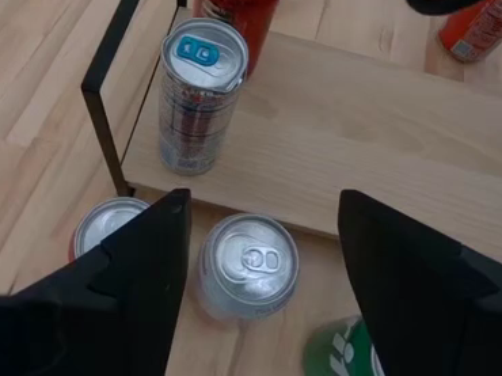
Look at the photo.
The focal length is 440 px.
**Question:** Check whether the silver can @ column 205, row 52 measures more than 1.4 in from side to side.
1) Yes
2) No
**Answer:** 1

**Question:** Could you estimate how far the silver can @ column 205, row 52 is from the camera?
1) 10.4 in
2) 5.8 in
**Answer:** 1

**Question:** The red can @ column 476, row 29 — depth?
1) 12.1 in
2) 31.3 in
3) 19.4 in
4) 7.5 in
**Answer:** 3

